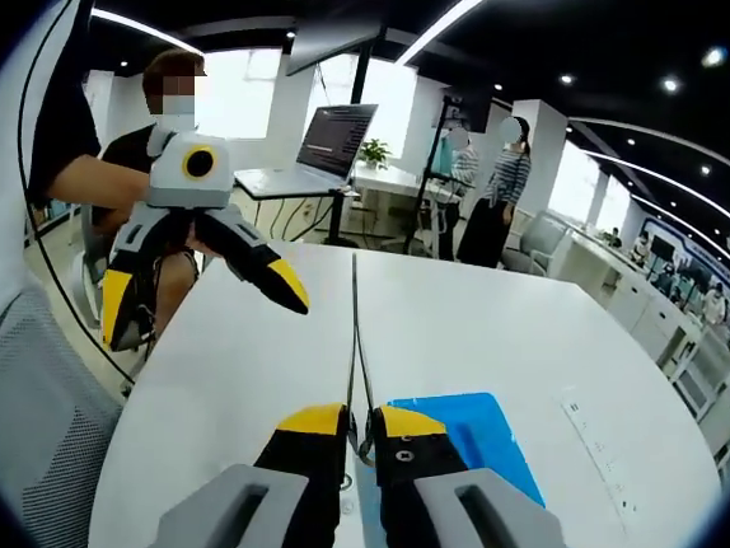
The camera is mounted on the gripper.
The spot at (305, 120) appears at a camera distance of 368 centimetres.
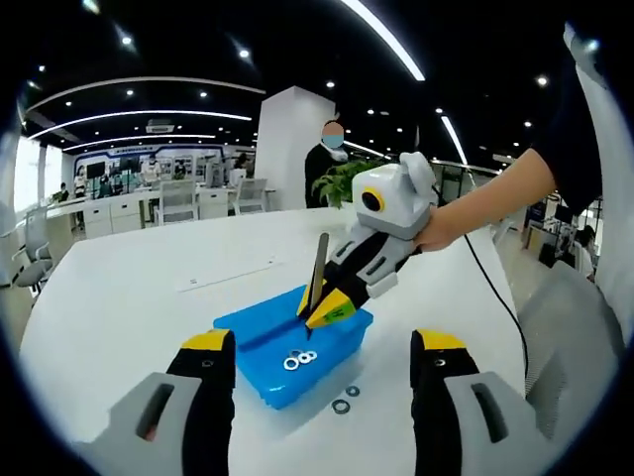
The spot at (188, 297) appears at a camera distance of 31 centimetres.
